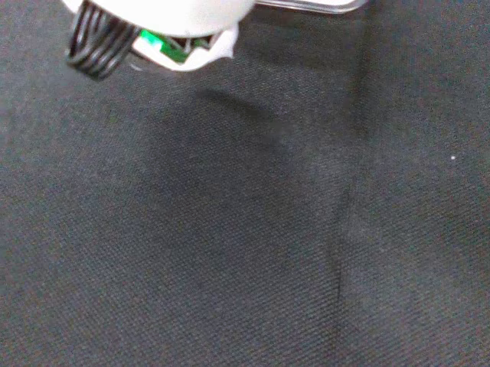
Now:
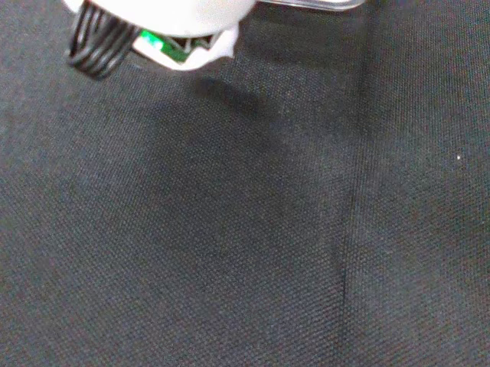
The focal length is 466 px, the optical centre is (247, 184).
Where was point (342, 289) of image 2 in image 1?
[337, 286]
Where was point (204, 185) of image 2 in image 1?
[202, 184]
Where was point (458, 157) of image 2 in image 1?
[453, 158]
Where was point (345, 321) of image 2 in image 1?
[340, 318]
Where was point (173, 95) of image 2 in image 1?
[172, 96]
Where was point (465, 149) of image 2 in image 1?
[459, 149]
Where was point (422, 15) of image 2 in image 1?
[419, 17]
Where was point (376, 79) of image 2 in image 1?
[372, 80]
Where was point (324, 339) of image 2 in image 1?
[319, 335]
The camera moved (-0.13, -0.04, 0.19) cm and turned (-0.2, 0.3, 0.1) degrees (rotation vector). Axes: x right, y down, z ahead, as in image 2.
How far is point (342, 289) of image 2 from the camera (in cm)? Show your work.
Same point in image 1: (337, 286)
Lens distortion: small
With the camera's turn undone = (337, 286) rotated by (0.2, -0.3, -0.1) degrees = (335, 284)
Disparity in x = 335 - 342 = -7 px, too small to triangulate
Estimated depth ≈ 10.0 cm
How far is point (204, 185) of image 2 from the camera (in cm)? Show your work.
Same point in image 1: (202, 184)
Lens distortion: small
With the camera's turn undone = (202, 184) rotated by (0.2, -0.3, -0.1) degrees = (200, 182)
Disparity in x = 200 - 204 = -4 px, too small to triangulate
Estimated depth ≈ 11.3 cm
